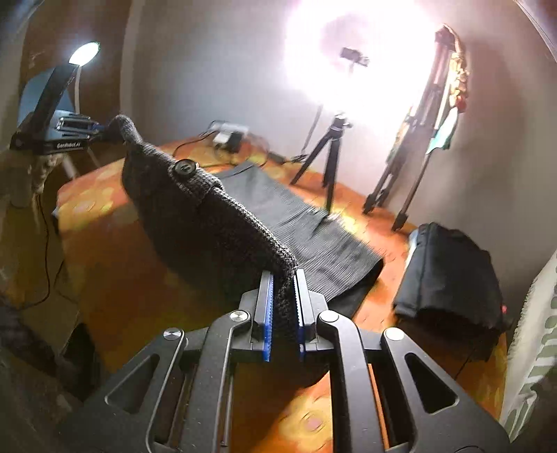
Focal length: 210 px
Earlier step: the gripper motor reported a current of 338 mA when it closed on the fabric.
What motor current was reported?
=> The gripper motor reported 338 mA.
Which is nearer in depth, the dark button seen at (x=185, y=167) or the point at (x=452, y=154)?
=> The dark button seen at (x=185, y=167).
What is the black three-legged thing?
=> It is a small tripod with a device mounted on top.
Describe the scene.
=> A dark grey knitted garment is held up by a gripper over an orange patterned surface, with more grey fabric lying behind it. Another robotic arm reaches in from the left, and tripods stand near the back wall. A black cushion-like object sits on the right, and a bright glare lights the wall.
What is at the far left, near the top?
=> It is a black robotic gripper or arm with a bright light beside it.
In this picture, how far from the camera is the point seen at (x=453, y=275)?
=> 242 millimeters.
